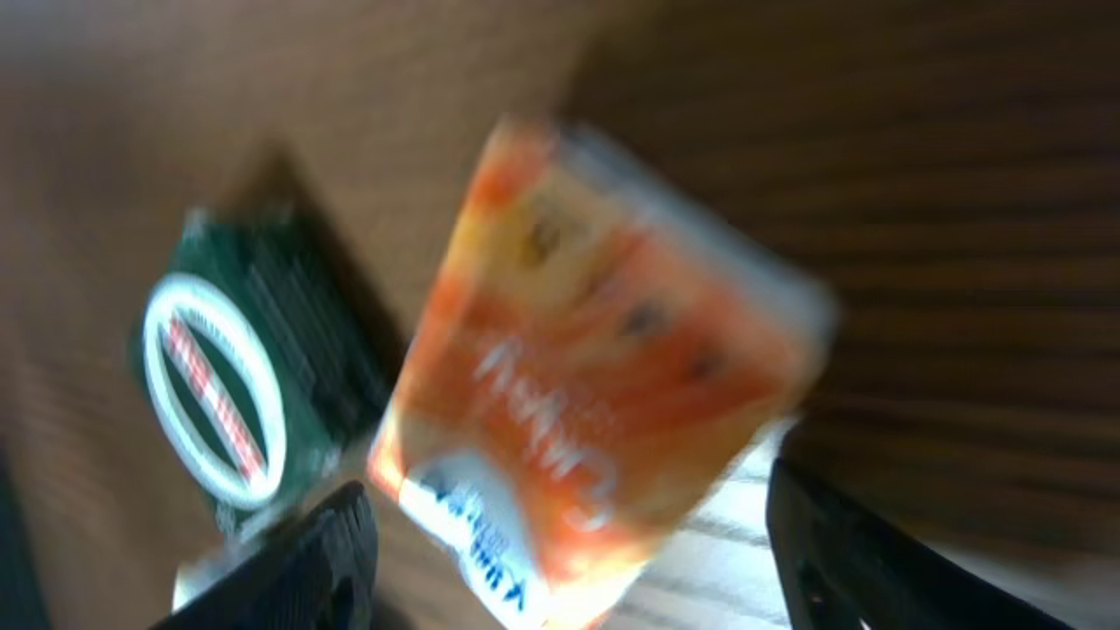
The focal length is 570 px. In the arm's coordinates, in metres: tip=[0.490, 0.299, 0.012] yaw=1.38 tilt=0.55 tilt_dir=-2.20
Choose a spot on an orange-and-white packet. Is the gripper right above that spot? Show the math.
Orange-and-white packet: pixel (620, 340)
Going straight down, the gripper lands at: (553, 520)
Error right in the image ≈ 0.015 m
Error up in the image ≈ 0.034 m
Image right, in the arm's axes = (cos(yaw), sin(yaw)) = (cos(1.38), sin(1.38)) = (0.190, 0.982)
Image up, in the arm's axes = (-sin(yaw), cos(yaw)) = (-0.982, 0.190)
Move = error right × image right + error up × image up = 0.015 × (0.190, 0.982) + 0.034 × (-0.982, 0.190) = (-0.031, 0.021) m
Target = tip + move = (0.490, 0.299) + (-0.031, 0.021) = (0.459, 0.320) m
Length of the move = √((-0.031)² + 0.021²) = 0.037 m
Lined up (within 0.02 m)? 0.037 ≥ 0.02, so no
